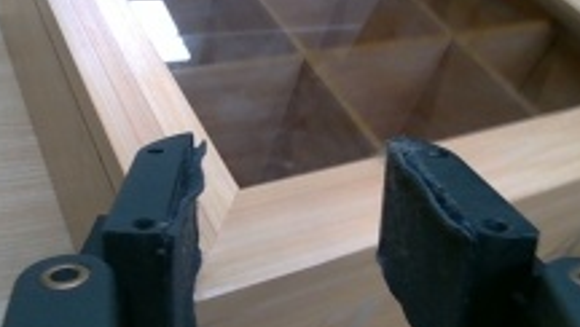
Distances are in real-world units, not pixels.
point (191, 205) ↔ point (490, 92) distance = 164 mm
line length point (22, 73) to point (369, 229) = 175 mm
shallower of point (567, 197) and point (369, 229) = point (369, 229)
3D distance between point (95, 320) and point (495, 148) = 139 mm
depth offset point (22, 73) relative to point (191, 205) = 148 mm
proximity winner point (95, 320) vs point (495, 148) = point (95, 320)
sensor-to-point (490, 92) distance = 224 mm
